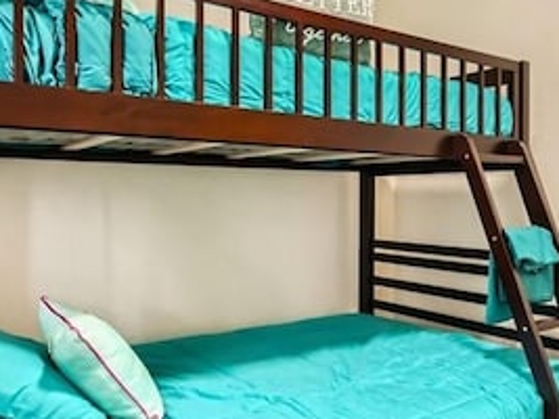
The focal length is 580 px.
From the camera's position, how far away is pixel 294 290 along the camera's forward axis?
10.1 ft

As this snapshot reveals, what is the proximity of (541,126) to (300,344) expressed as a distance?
1.50 meters

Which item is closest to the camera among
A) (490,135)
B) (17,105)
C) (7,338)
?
(17,105)

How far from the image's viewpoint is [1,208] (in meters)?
2.40

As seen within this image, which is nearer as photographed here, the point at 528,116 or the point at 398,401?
the point at 398,401

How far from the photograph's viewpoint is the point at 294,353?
2345 millimetres

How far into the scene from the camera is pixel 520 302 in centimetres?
191

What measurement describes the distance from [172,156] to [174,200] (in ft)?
0.77

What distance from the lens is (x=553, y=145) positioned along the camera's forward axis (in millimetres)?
2561

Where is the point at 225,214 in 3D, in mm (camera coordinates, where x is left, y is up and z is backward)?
(242, -22, -2862)

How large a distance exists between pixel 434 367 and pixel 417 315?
2.60 ft

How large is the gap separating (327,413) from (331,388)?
0.27m

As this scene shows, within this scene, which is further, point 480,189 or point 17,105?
point 480,189

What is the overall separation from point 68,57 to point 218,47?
17.7 inches

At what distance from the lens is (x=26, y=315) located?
2.44 metres

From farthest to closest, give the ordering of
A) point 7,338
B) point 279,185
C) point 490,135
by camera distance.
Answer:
point 279,185 → point 490,135 → point 7,338

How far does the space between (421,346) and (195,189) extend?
1249 millimetres

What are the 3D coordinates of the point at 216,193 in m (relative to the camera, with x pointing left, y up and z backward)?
(0.28, 0.08, -2.84)

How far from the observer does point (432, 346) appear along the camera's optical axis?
2310mm

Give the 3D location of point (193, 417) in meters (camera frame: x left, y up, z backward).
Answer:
(0.23, -0.58, -1.69)

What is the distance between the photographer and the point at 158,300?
106 inches

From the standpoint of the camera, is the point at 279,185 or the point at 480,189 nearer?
the point at 480,189

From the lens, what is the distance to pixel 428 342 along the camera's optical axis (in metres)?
2.37
